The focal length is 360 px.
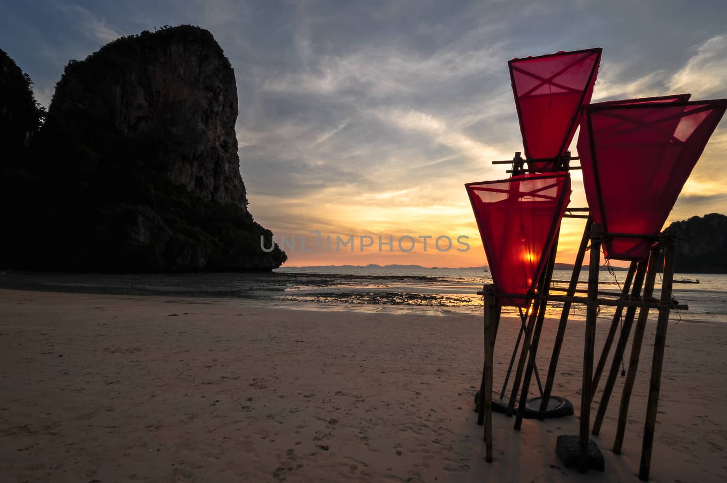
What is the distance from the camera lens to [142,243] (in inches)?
1598

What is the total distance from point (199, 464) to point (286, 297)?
19720 millimetres

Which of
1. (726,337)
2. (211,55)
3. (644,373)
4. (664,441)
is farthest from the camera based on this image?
(211,55)

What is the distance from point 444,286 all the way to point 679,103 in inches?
1531

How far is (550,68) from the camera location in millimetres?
4293

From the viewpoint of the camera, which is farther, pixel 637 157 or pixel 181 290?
pixel 181 290

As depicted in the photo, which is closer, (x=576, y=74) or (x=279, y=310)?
(x=576, y=74)

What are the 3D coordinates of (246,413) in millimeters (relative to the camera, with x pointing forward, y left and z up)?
(4352, 1427, -2109)

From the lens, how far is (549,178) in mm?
3738

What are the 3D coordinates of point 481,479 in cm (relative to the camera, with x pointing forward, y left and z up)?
(320, -106, -214)

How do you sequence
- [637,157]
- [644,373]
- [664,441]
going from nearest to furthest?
[637,157]
[664,441]
[644,373]

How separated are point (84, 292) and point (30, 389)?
17.9 meters

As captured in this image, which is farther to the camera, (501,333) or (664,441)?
(501,333)

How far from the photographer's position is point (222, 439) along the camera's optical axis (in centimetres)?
371

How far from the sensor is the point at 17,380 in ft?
16.9

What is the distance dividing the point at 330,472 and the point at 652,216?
12.4 ft

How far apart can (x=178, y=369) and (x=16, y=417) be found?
7.16ft

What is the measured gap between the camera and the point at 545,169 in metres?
4.36

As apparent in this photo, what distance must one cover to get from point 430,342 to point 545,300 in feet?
18.3

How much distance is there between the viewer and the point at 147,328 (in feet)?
31.1

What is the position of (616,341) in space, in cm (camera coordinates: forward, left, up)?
(1079, -769, -302)

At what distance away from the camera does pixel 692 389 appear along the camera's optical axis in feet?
18.9

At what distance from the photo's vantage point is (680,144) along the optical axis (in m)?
3.12
